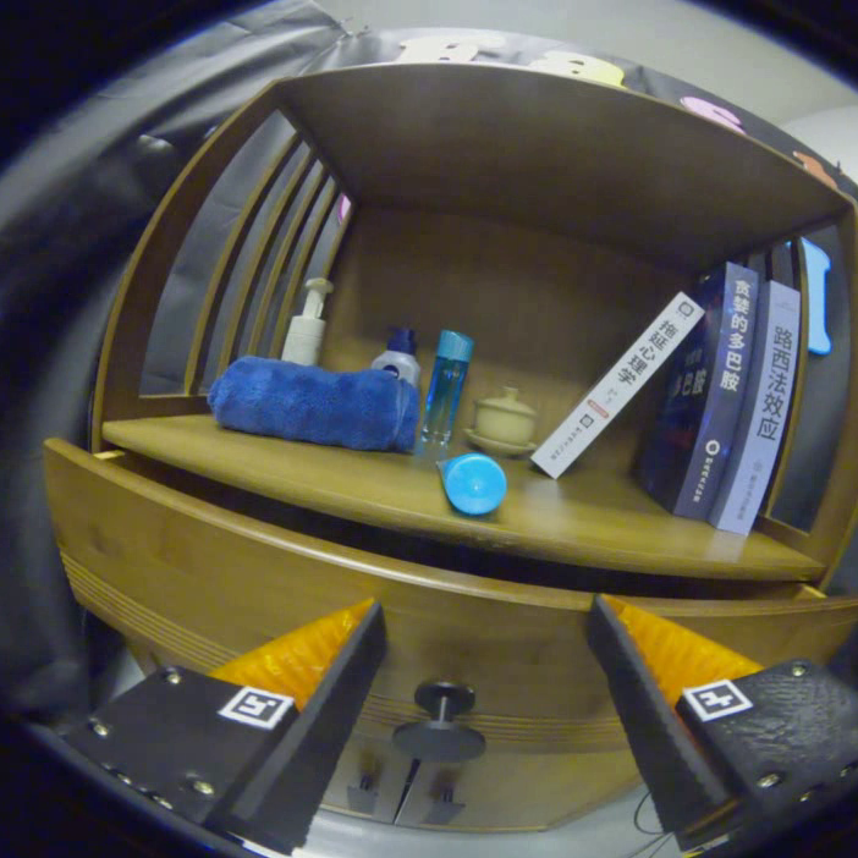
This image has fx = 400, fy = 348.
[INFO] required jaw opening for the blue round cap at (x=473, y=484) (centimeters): 3.1
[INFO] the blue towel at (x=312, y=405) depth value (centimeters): 27.1
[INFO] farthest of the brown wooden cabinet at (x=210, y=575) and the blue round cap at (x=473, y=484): blue round cap
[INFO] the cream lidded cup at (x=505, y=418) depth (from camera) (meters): 0.416
